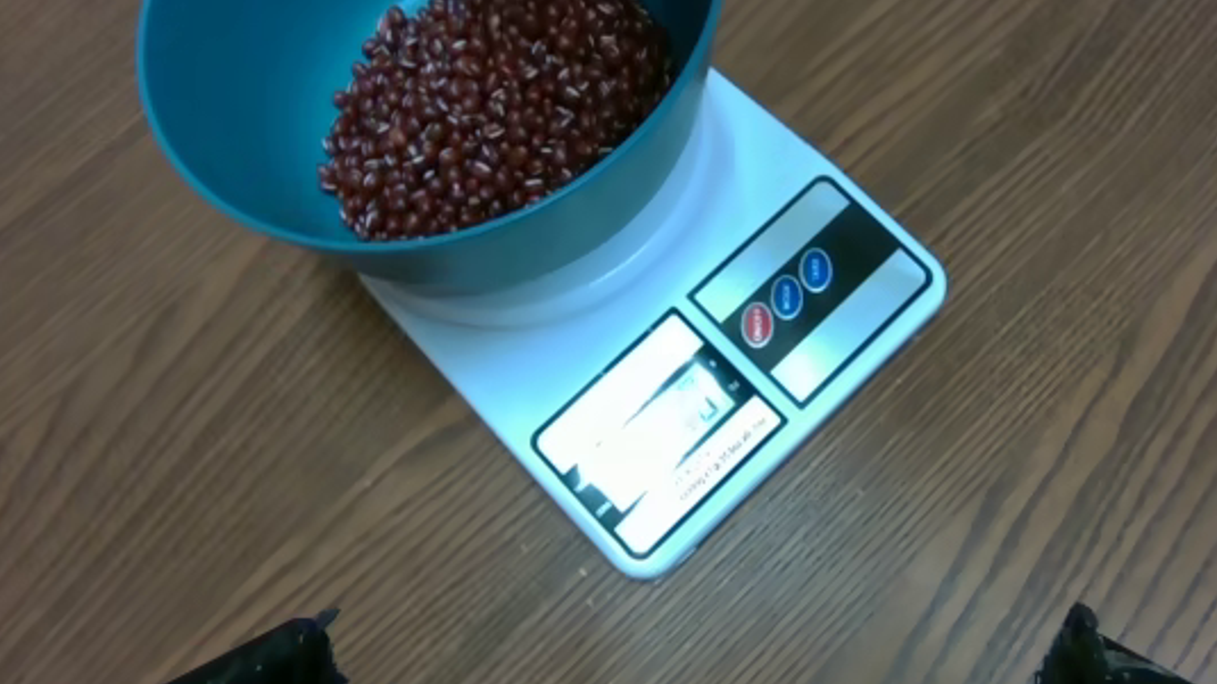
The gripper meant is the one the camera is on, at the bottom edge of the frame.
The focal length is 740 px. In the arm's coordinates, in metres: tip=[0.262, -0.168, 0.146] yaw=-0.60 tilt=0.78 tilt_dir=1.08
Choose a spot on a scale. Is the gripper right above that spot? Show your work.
Scale: at (660, 364)
Spot straight below the gripper: (744, 654)
Gap right in the image ≈ -0.027 m
Gap up in the image ≈ 0.093 m
Image right, in the arm's axes = (cos(yaw), sin(yaw)) = (cos(-0.60), sin(-0.60)) = (0.825, -0.565)
Image up, in the arm's axes = (-sin(yaw), cos(yaw)) = (0.565, 0.825)
Move = gap right · image right + gap up · image up = -0.027 · (0.825, -0.565) + 0.093 · (0.565, 0.825) = (0.030, 0.092) m
Goal = tip + move = (0.262, -0.168) + (0.030, 0.092) = (0.292, -0.076) m
Length of the move = √(0.030² + 0.092²) = 0.097 m
Lined up (within 0.02 m)? 0.097 ≥ 0.02, so no
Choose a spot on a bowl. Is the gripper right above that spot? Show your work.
Bowl: at (246, 51)
Spot straight below the gripper: (744, 654)
Gap right in the image ≈ -0.154 m
Gap up in the image ≈ 0.181 m
Image right, in the arm's axes = (cos(yaw), sin(yaw)) = (cos(-0.60), sin(-0.60)) = (0.825, -0.565)
Image up, in the arm's axes = (-sin(yaw), cos(yaw)) = (0.565, 0.825)
Move = gap right · image right + gap up · image up = -0.154 · (0.825, -0.565) + 0.181 · (0.565, 0.825) = (-0.025, 0.236) m
Goal = tip + move = (0.262, -0.168) + (-0.025, 0.236) = (0.237, 0.068) m
Length of the move = √((-0.025)² + 0.236²) = 0.237 m
Lined up (within 0.02 m)? 0.237 ≥ 0.02, so no
